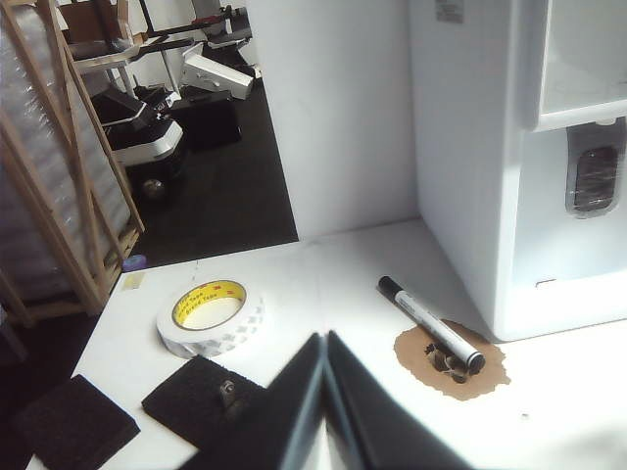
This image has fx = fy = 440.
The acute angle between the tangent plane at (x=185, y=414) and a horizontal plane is 3 deg.
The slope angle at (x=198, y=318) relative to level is 3 deg.
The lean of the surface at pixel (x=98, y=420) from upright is 87 deg.
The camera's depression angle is 34 deg.
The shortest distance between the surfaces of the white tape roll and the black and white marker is 0.133 metres.
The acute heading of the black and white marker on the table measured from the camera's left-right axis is 61 deg.
